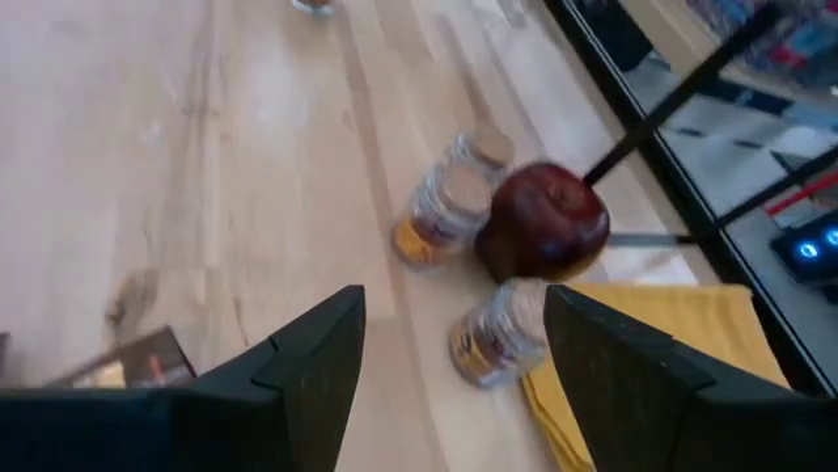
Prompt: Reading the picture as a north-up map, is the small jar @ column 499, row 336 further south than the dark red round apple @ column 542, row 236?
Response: yes

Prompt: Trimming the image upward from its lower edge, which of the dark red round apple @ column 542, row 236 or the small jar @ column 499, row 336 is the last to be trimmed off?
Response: the dark red round apple

